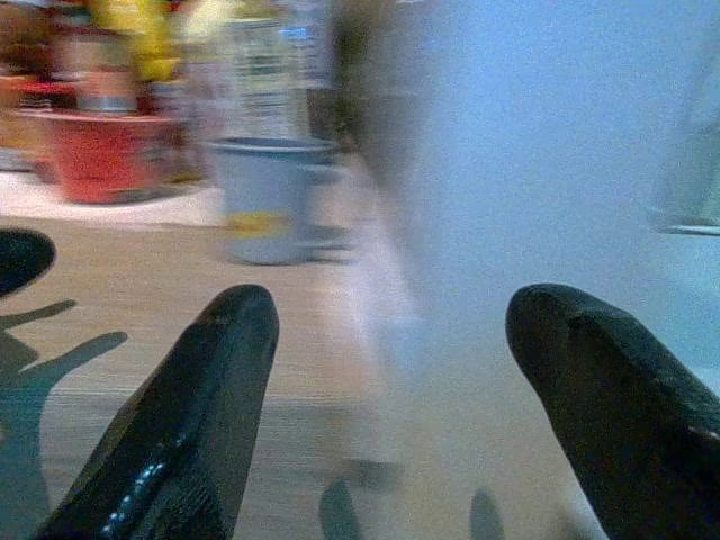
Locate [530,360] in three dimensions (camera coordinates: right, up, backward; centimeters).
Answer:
(3.5, -2.0, -9.4)

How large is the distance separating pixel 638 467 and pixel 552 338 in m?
0.024

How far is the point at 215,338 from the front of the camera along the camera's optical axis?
73 millimetres

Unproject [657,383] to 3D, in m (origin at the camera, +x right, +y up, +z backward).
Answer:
(0.043, -0.017, -0.065)

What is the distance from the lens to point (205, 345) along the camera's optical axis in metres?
0.071

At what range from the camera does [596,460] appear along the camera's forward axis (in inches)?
2.88

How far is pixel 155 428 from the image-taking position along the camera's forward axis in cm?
5.8

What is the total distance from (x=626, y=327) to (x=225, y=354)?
0.062 meters

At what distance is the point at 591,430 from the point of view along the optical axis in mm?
75

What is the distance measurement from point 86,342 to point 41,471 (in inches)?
2.51

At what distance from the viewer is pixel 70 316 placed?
238mm

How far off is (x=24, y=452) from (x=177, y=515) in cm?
16.8

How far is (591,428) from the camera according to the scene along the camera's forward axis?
7.5 cm

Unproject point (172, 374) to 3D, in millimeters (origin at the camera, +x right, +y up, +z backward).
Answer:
(-27, -16, -66)

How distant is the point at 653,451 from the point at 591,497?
0.016 m

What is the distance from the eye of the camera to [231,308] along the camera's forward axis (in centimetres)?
8.3

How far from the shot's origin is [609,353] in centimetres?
7.0

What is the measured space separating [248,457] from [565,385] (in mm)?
57
